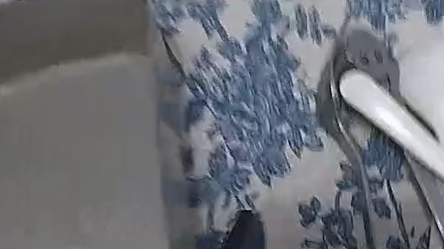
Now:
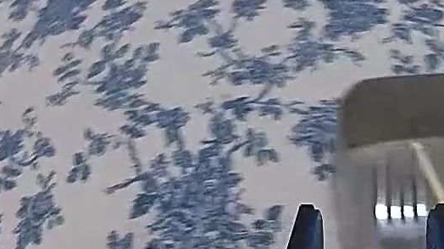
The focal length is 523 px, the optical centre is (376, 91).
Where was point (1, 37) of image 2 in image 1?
out of view
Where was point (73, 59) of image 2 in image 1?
out of view
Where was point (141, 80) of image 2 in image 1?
out of view
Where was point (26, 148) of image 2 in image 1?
out of view
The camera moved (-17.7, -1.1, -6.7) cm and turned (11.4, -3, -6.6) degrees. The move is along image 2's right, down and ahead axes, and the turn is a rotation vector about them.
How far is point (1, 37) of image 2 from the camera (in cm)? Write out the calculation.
Same point in image 1: out of view, so can't triangulate
Depth ≈ 32.0 cm
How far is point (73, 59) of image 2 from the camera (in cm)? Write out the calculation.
Same point in image 1: out of view, so can't triangulate
Depth ≈ 31.6 cm
